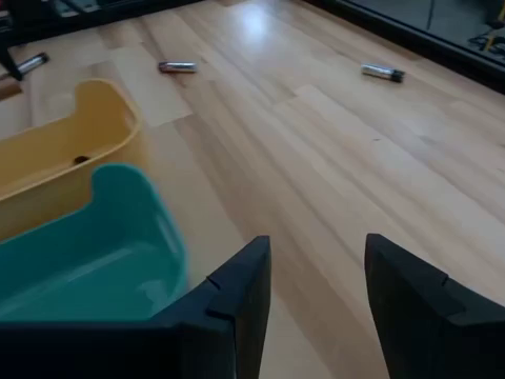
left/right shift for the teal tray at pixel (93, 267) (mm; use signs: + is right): -122
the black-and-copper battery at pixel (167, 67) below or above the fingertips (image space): above
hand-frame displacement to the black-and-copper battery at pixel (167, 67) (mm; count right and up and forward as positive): (-135, 50, 306)
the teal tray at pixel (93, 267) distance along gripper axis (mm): 79
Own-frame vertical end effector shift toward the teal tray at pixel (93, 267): down
